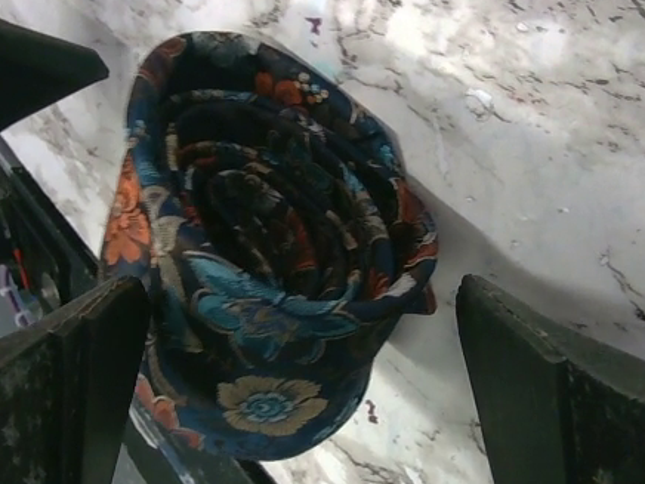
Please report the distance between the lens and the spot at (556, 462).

about 8.3 centimetres

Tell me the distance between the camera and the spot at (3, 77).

about 25.4 centimetres

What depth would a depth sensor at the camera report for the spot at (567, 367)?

about 8.4 centimetres

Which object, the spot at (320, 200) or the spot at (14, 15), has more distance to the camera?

the spot at (14, 15)

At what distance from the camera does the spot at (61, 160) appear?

about 37.1 centimetres

